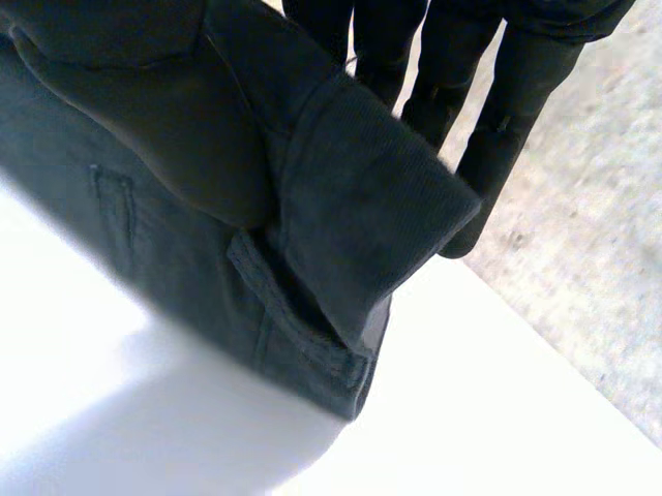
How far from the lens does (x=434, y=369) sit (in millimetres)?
279

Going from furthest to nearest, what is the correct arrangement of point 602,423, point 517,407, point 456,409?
1. point 602,423
2. point 517,407
3. point 456,409

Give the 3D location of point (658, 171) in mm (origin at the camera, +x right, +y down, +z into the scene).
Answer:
(372, -83, 454)

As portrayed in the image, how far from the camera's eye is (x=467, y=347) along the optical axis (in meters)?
0.346

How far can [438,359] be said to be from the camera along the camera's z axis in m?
0.293

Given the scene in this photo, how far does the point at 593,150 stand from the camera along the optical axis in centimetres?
48.4

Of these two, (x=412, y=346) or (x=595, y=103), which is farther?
(x=595, y=103)

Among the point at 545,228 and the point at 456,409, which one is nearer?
the point at 456,409

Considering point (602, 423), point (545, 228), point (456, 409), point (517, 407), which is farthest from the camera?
point (545, 228)

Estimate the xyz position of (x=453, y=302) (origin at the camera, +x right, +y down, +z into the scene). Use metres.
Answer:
(0.129, 0.059, 0.416)

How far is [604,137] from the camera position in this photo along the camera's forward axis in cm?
47.7

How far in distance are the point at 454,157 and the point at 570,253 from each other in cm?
19.4

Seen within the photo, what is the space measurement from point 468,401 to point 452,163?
0.378 metres

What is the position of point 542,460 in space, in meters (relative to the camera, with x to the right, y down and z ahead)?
(0.148, 0.149, 0.278)

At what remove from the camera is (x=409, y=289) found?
1.182 ft

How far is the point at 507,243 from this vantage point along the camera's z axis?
54.1 cm

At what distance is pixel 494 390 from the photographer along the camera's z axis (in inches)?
12.39

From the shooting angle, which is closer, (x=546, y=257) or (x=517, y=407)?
(x=517, y=407)

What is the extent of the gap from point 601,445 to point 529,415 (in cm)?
11.4

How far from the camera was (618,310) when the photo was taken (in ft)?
1.583

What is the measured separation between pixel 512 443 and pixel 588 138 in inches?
15.26

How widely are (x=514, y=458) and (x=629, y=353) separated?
327 mm

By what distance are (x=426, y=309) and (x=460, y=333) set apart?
0.040 metres
